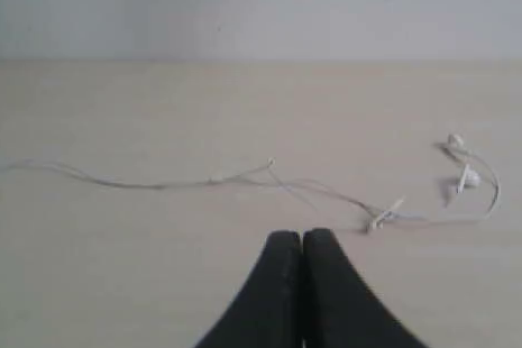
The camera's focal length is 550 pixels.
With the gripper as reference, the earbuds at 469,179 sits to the right.
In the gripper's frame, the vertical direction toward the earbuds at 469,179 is down.
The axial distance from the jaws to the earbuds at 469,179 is 0.327 m.
